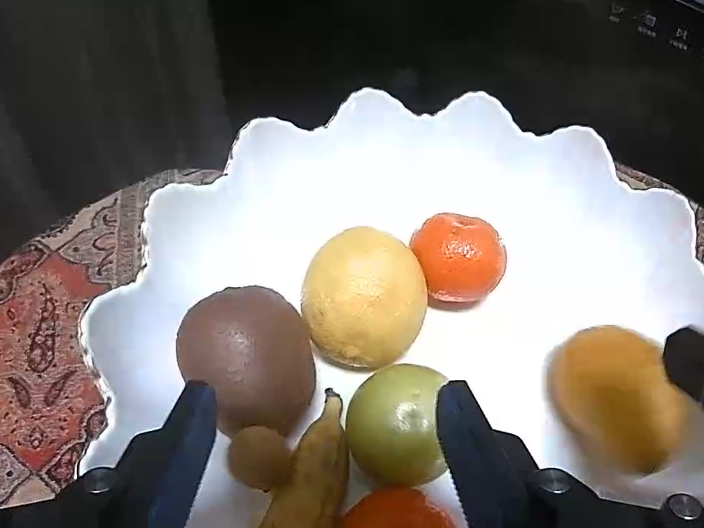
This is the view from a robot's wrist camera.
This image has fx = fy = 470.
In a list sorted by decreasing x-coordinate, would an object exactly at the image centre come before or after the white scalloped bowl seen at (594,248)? After.
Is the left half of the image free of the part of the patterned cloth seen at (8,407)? No.
